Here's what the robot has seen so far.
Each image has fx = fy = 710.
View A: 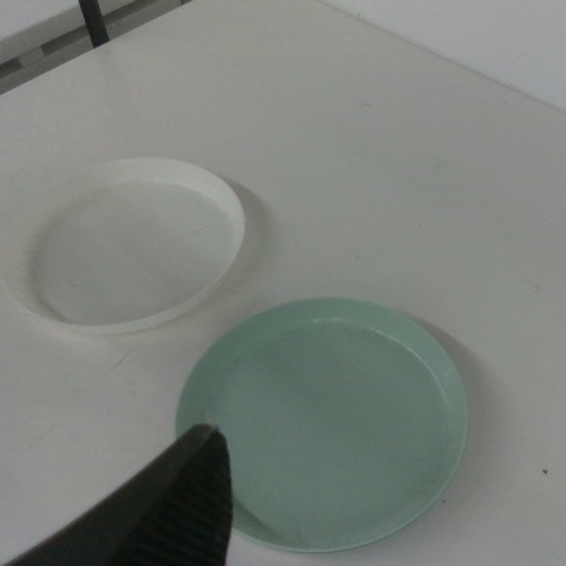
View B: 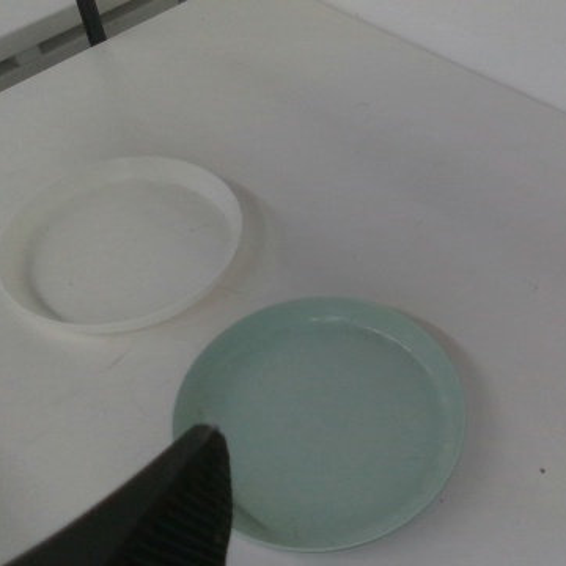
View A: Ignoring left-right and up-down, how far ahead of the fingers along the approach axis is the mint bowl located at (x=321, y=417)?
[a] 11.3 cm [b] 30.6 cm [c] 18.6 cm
[b] 30.6 cm
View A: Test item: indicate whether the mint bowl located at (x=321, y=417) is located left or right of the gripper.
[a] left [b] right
[a] left
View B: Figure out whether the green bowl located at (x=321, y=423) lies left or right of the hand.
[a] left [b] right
[a] left
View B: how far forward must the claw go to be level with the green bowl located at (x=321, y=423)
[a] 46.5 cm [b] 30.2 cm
[b] 30.2 cm
